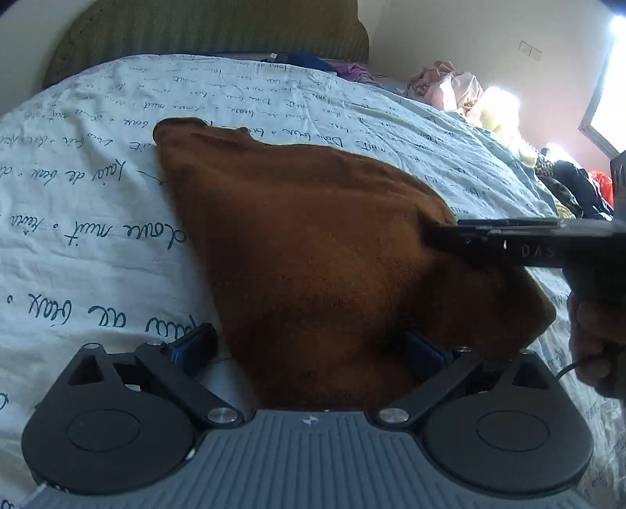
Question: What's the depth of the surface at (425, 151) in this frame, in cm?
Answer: 43.8 cm

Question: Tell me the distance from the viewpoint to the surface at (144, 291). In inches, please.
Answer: 5.6 in

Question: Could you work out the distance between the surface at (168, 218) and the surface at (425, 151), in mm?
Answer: 419 mm

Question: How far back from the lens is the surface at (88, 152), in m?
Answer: 0.212 m

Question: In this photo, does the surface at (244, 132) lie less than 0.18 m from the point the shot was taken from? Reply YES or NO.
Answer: NO

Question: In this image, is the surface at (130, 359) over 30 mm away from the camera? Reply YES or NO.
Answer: YES

